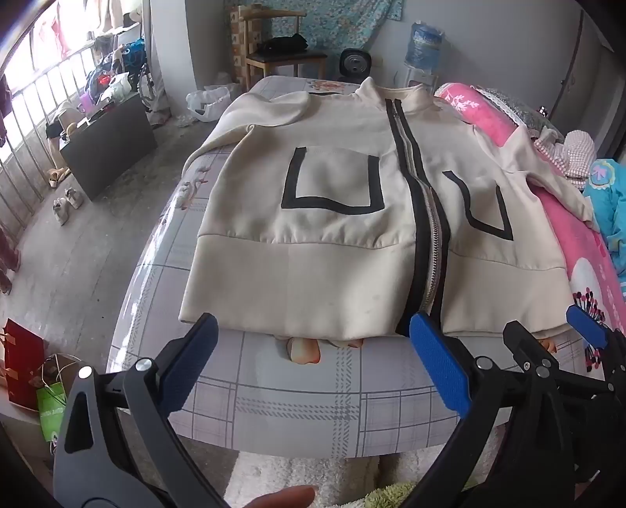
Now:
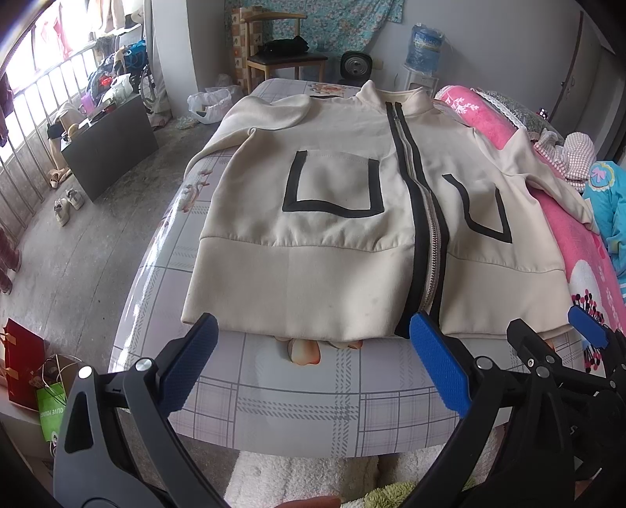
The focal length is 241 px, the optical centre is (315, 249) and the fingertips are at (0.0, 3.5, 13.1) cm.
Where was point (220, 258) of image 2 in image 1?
[219, 255]
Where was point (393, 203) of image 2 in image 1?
[393, 199]
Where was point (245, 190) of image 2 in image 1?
[243, 187]
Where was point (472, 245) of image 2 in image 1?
[474, 242]
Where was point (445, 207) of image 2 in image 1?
[446, 204]
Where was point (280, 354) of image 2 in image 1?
[280, 353]
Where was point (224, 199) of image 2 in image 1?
[223, 196]
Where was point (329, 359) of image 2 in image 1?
[329, 358]
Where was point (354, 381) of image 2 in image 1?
[354, 380]
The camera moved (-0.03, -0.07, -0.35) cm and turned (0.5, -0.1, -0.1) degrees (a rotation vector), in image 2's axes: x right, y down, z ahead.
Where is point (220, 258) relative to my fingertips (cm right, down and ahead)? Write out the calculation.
Match in image 1: (219, 255)
Lens distortion: small
Corrected for the turn = (219, 255) rotated by (-0.5, 0.1, 0.1) degrees = (219, 257)
Shift in x = 219 - 220 = -1 px, too small to triangulate
Estimated depth ≈ 22.0 cm
Right of the camera ≈ -9.1 cm
Down from the camera ≈ 0.9 cm
Offset = (right, down, depth) - fingertips = (-9.1, 0.9, 22.0) - (0.0, 3.5, 13.1) = (-9.1, -2.6, 8.9) cm
Between the fingers? no
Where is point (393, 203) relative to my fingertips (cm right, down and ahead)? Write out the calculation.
Match in image 1: (393, 199)
Lens distortion: small
Corrected for the turn = (393, 199) rotated by (-0.5, 0.1, 0.1) degrees = (393, 201)
Shift in y = 201 - 203 = -2 px, too small to triangulate
Estimated depth ≈ 26.8 cm
Right of the camera ≈ 9.2 cm
Down from the camera ≈ -5.4 cm
Offset = (right, down, depth) - fingertips = (9.2, -5.4, 26.8) - (0.0, 3.5, 13.1) = (9.2, -8.9, 13.7) cm
Between the fingers? no
